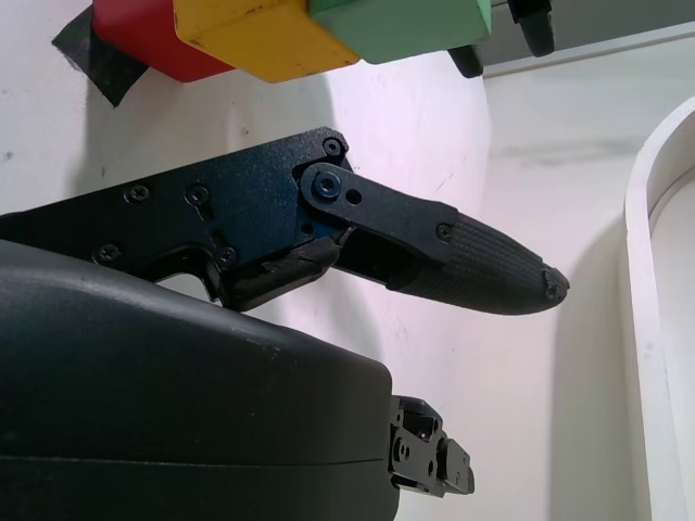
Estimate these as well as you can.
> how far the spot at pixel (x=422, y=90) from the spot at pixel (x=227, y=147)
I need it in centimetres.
About 35.1 centimetres apart.
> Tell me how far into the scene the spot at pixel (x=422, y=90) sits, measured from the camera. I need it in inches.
Somewhere near 20.3 inches.
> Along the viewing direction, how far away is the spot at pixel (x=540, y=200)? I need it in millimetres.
The depth is 727 millimetres.
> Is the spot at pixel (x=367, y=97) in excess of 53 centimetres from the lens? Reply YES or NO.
NO.
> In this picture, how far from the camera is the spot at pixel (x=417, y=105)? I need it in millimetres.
I'd say 502 millimetres.
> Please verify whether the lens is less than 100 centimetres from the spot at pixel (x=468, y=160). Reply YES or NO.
YES.
